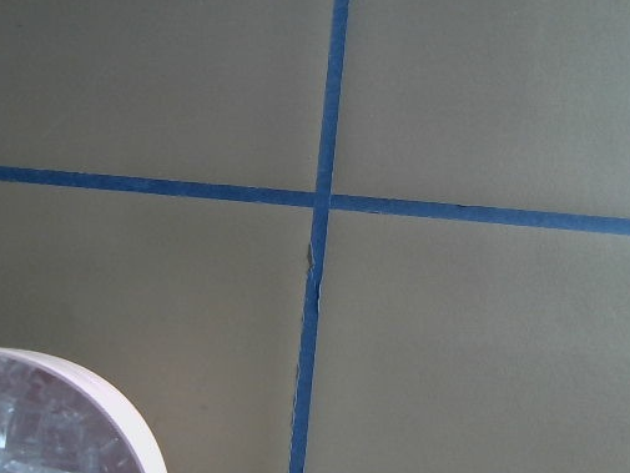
Operator: How far does the point at (432, 135) lie from the point of view of this shot? Roughly is fine.
Robot: I'd estimate 372 mm.
Operator: How far does the point at (142, 386) lie from the point of view of this shot? Roughly is fine.
Robot: I'd estimate 377 mm.
Operator: How far does the point at (285, 419) lie from the point of view of this shot? Roughly is fine.
Robot: I'd estimate 372 mm.
